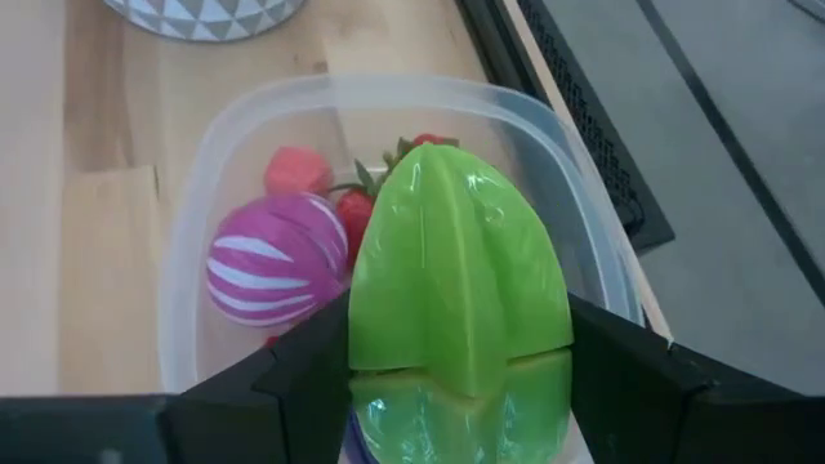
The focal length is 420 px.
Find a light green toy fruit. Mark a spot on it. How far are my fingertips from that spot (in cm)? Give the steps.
Where the fingertips would meet: at (454, 306), depth ≈ 10.9 cm
Light green toy fruit: at (459, 309), depth ≈ 8.3 cm
Ahead = object depth − fingertip depth = 8.3 − 10.9 = -2.6 cm
Right of the fingertips ≈ -0.2 cm
Down from the fingertips ≈ -0.4 cm
Distance = √(ahead² + right² + down²) = √((-2.6)² + (-0.2)² + (-0.4)²) = 2.6 cm
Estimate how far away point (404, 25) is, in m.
0.264
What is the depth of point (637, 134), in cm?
142.5
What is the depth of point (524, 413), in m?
0.088
